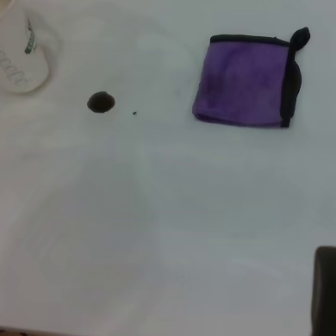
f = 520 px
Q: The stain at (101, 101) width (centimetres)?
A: Probably around 2.8 centimetres.
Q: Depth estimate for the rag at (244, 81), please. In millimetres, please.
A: The depth is 595 millimetres.
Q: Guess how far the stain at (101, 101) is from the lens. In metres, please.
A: About 0.605 metres.
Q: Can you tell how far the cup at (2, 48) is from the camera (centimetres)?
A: 53.8 centimetres from the camera.
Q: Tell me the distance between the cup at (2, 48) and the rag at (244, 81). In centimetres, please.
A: approx 25.6 centimetres
